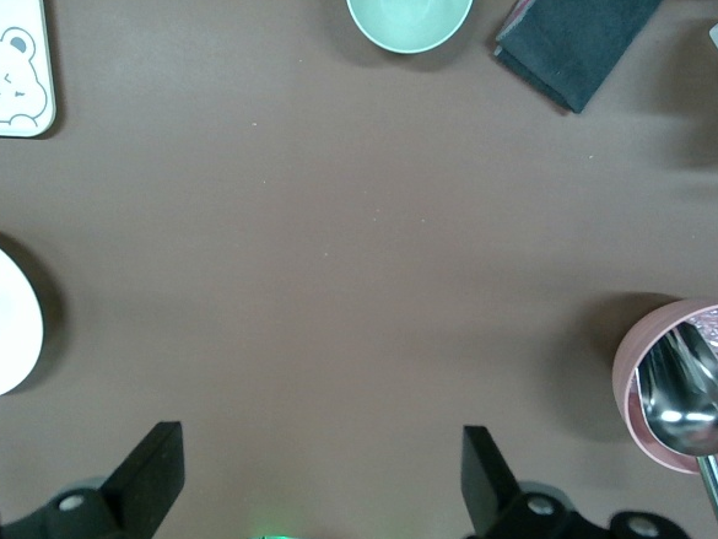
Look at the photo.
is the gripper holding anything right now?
no, nothing

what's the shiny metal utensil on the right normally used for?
scooping or serving food

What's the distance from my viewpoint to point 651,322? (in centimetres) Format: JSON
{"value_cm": 50.3}

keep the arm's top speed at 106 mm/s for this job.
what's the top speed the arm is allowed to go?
the arm's top speed is 106 mm/s.

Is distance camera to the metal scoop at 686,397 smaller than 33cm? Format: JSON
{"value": false}

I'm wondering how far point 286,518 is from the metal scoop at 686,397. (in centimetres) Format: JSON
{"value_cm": 51.3}

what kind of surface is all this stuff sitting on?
it's a plain, smooth greyish-brown surface with a few tiny specks on it.

